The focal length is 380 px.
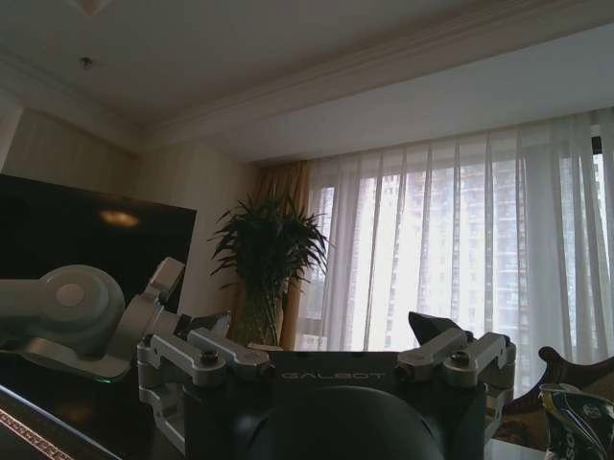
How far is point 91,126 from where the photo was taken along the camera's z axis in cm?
292.6

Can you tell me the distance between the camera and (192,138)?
2.847m

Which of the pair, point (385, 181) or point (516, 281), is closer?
point (516, 281)

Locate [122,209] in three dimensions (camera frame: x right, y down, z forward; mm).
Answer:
(-1175, -152, 2432)

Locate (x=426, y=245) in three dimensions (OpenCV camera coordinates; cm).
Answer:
(82.0, 8.8, 250.7)

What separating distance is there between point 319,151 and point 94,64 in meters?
1.639

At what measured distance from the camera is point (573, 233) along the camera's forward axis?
81.60 inches

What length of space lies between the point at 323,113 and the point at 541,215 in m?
1.421

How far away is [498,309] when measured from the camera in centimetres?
216.5

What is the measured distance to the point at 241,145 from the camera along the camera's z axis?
2.888 meters

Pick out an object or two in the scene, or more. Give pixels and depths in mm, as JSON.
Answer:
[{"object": "can", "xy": [578, 421], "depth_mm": 306}]

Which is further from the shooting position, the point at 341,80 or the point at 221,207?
the point at 221,207

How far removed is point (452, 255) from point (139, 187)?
97.83 inches

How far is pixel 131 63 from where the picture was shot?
2.414 metres

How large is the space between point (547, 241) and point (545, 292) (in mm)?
297

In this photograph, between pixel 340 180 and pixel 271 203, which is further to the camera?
pixel 340 180

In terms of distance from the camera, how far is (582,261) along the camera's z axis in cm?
201.3

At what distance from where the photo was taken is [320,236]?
2.397m
